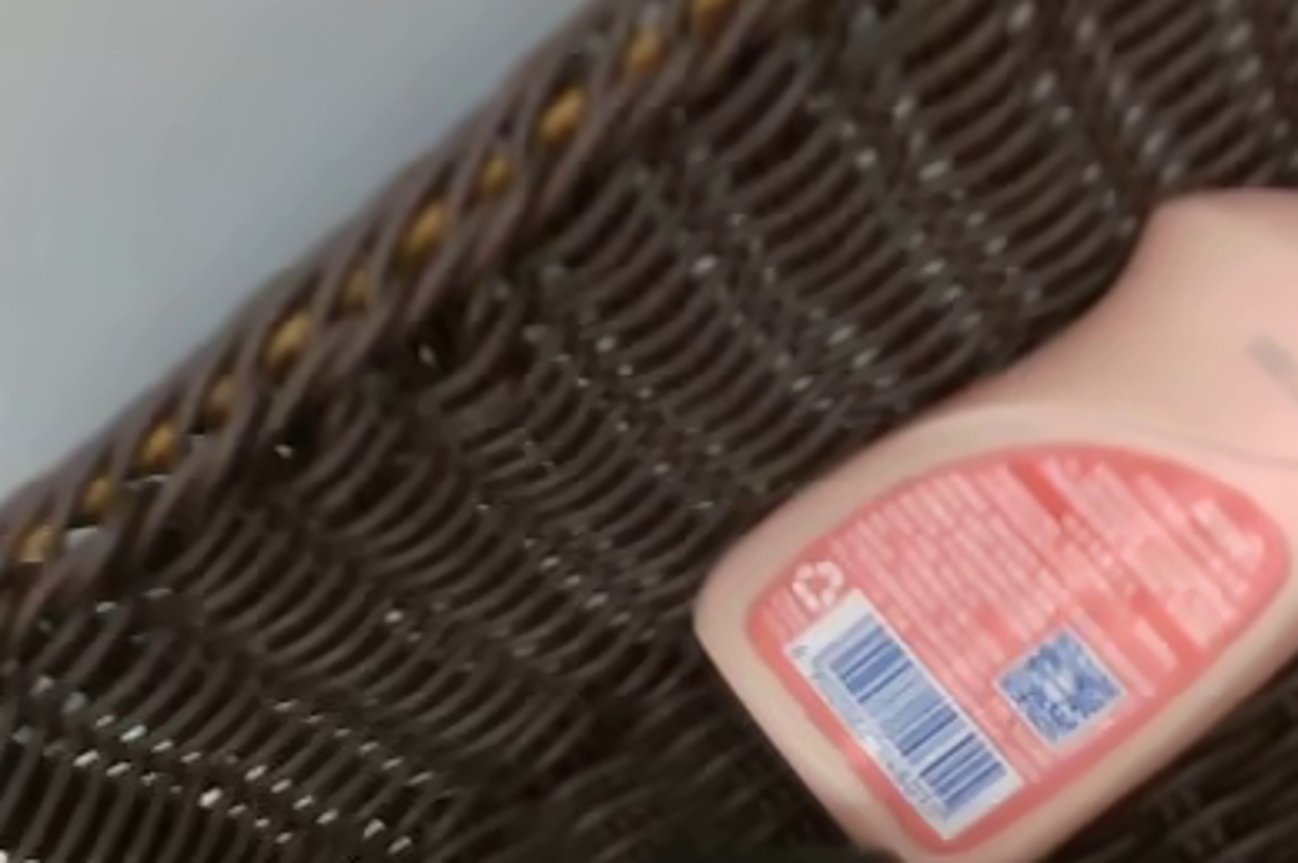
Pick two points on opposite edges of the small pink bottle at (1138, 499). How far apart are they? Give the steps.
Actual size: about 4.7 cm
Opposite edges: (1028, 360), (1273, 670)
Size in pixels = sqrt((1273 - 1028)^2 + (670 - 360)^2) = 395 px
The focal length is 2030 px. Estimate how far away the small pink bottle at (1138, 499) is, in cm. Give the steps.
Distance from the camera = focal length * actual size / size in pixels = 2030 * 4.7 / 395 = 24.2 cm
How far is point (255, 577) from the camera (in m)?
0.273
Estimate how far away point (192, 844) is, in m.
0.308
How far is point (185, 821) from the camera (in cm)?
30.5
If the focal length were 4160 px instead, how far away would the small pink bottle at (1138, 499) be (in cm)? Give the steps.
Distance from the camera = focal length * actual size / size in pixels = 4160 * 4.7 / 395 = 49.5 cm
